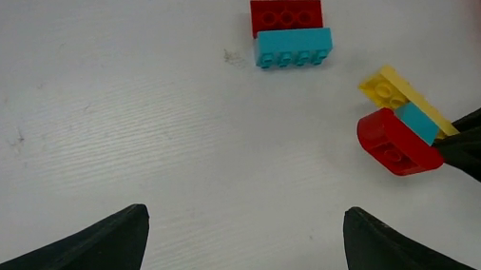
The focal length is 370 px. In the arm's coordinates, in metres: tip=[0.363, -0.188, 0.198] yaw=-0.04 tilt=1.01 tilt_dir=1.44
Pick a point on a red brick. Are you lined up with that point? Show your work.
Red brick: at (285, 13)
Going straight down, the gripper lands at: (222, 214)
Offset right in the picture ≈ 0.051 m
Offset up in the picture ≈ 0.173 m
Picture right, in the arm's axes = (cos(yaw), sin(yaw)) = (cos(-0.04), sin(-0.04)) = (0.999, -0.040)
Picture up, in the arm's axes = (-sin(yaw), cos(yaw)) = (0.040, 0.999)
Move = offset right × picture right + offset up × picture up = 0.051 × (0.999, -0.040) + 0.173 × (0.040, 0.999) = (0.058, 0.171) m
New position = tip + move = (0.363, -0.188) + (0.058, 0.171) = (0.421, -0.017) m
Distance to move = √(0.058² + 0.171²) = 0.181 m
Lined up (within 0.02 m)? 0.181 ≥ 0.02, so no
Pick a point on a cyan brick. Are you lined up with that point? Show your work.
Cyan brick: at (293, 47)
Going straight down, the gripper lands at: (222, 214)
Offset right in the picture ≈ 0.055 m
Offset up in the picture ≈ 0.139 m
Picture right, in the arm's axes = (cos(yaw), sin(yaw)) = (cos(-0.04), sin(-0.04)) = (0.999, -0.040)
Picture up, in the arm's axes = (-sin(yaw), cos(yaw)) = (0.040, 0.999)
Move = offset right × picture right + offset up × picture up = 0.055 × (0.999, -0.040) + 0.139 × (0.040, 0.999) = (0.061, 0.137) m
New position = tip + move = (0.363, -0.188) + (0.061, 0.137) = (0.424, -0.051) m
Distance to move = √(0.061² + 0.137²) = 0.150 m
Lined up (within 0.02 m)? 0.150 ≥ 0.02, so no
